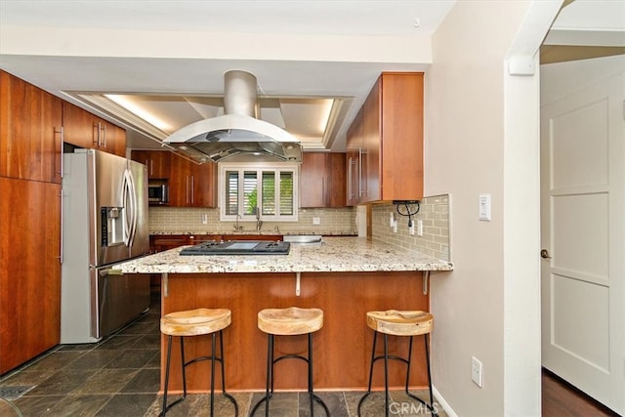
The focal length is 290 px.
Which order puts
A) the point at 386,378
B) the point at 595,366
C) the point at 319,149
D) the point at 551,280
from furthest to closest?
1. the point at 319,149
2. the point at 551,280
3. the point at 595,366
4. the point at 386,378

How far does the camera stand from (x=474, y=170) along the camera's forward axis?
1.53 m

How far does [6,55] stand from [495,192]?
3065 millimetres

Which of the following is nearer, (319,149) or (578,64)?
(578,64)

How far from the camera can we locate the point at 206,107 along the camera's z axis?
3277 millimetres

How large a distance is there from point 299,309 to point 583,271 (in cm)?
197

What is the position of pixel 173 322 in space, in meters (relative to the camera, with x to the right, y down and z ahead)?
(-0.79, 0.65, 1.65)

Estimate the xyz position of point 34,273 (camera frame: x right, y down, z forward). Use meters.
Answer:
(-2.32, 0.55, 2.44)

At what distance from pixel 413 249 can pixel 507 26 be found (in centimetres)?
151

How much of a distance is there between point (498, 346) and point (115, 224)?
3.40 m

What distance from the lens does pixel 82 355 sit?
8.38 feet

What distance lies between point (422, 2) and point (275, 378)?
8.42 ft

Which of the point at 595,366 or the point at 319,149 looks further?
the point at 319,149

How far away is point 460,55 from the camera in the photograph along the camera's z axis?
5.51 ft

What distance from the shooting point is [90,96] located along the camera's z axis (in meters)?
2.72

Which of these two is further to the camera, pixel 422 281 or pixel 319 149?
pixel 319 149

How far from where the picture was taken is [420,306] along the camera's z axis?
2.06m

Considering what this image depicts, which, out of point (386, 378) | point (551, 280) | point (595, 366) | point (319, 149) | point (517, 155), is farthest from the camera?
point (319, 149)

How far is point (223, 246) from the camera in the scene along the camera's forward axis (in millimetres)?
2242

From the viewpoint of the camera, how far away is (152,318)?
349cm

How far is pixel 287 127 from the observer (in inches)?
157

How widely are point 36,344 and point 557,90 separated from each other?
183 inches

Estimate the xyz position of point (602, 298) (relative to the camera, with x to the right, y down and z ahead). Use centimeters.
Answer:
(188, 58, 190)
